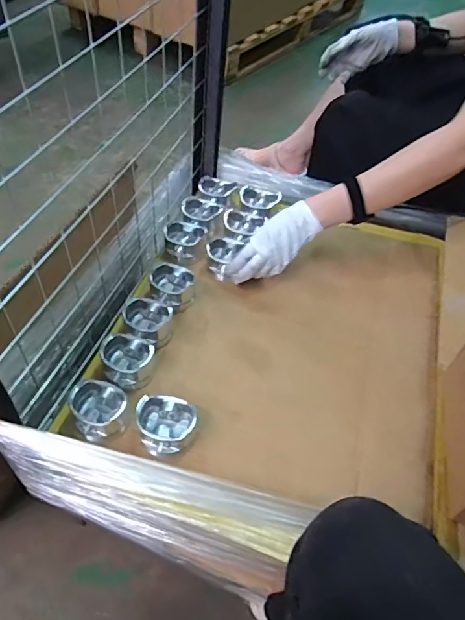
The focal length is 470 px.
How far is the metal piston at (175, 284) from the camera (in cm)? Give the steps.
Edges: (149, 281), (195, 281)
Actual size ≈ 7.7 cm
Apparent size = 195 − 149 = 46 px
Distance from the camera = focal length × actual size / apparent size = 470 × 7.7 / 46 = 78.7 cm
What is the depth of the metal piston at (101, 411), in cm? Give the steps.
Edges: (97, 380), (97, 443)
Actual size ≈ 8.6 cm
Apparent size = 443 − 380 = 63 px
Distance from the camera = focal length × actual size / apparent size = 470 × 8.6 / 63 = 64.2 cm
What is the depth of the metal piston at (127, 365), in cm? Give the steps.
Edges: (99, 352), (155, 352)
Actual size ≈ 8.4 cm
Apparent size = 155 − 99 = 56 px
Distance from the camera = focal length × actual size / apparent size = 470 × 8.4 / 56 = 70.5 cm
